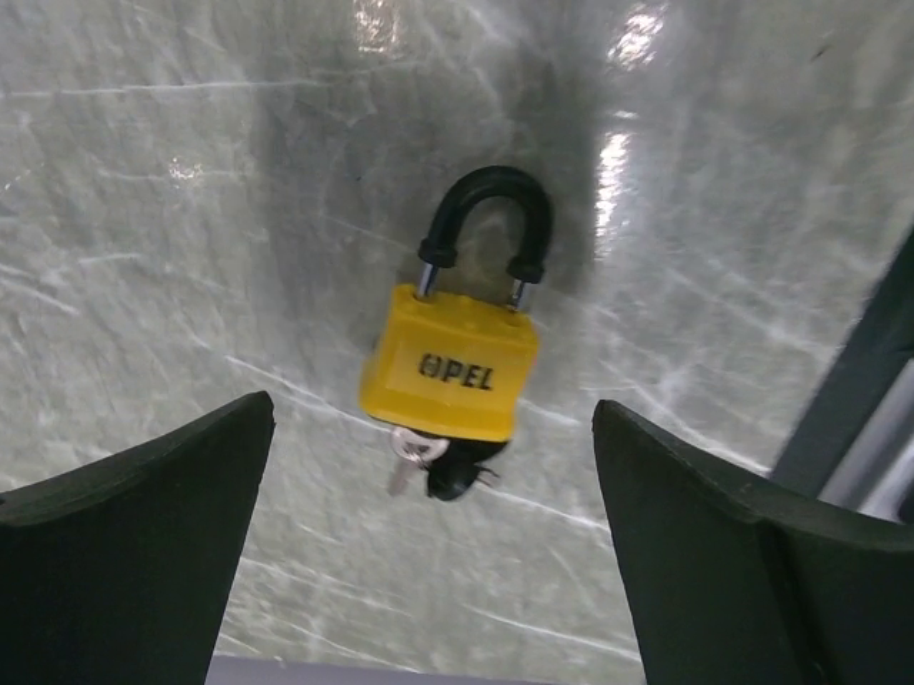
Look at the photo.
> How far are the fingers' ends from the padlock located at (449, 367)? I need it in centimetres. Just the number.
1.5
